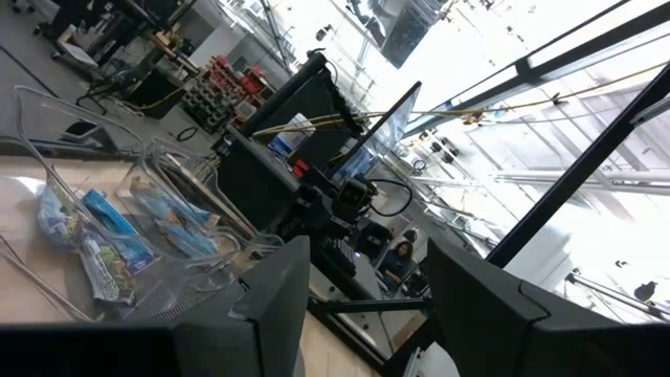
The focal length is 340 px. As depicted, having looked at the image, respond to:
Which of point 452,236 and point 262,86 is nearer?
point 262,86

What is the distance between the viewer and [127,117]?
8.736 feet

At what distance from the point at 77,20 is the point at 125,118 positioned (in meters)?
0.938

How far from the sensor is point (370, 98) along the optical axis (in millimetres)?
4384

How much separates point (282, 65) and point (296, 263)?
13.989 ft

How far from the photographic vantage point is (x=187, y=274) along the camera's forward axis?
411mm

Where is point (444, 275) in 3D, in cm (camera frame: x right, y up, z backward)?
(2.8, -2.2, -9.0)

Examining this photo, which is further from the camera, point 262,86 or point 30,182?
point 262,86

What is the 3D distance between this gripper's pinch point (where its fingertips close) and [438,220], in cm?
454.4

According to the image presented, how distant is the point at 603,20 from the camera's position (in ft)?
7.665

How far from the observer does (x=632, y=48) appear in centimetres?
241.6

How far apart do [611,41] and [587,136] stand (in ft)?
4.434

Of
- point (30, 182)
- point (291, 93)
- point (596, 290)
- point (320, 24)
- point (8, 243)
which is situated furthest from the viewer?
point (320, 24)

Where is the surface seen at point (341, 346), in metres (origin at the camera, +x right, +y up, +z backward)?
(0.006, -0.264, -0.580)

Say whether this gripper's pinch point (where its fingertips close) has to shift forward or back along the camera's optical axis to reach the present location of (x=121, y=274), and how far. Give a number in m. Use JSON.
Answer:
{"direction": "forward", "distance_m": 0.225}

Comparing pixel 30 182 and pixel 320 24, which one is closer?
pixel 30 182

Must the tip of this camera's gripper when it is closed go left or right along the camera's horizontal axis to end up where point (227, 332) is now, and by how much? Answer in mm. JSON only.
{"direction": "left", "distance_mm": 26}

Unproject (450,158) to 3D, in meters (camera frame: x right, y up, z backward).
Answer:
(1.486, 0.447, -4.468)

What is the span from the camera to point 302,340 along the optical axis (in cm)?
49.4

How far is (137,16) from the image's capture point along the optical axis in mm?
2763

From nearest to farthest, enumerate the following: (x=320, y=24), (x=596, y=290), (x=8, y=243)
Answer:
(x=8, y=243)
(x=596, y=290)
(x=320, y=24)

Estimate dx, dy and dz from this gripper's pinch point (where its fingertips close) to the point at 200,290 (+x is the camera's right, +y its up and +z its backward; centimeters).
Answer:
(-17.6, -9.9, -29.7)

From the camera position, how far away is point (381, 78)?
4337 mm

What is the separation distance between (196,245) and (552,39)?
10.793 feet

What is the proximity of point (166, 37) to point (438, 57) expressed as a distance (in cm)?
277.9

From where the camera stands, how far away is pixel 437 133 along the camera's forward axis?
4.447m

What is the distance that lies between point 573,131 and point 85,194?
13.629 ft
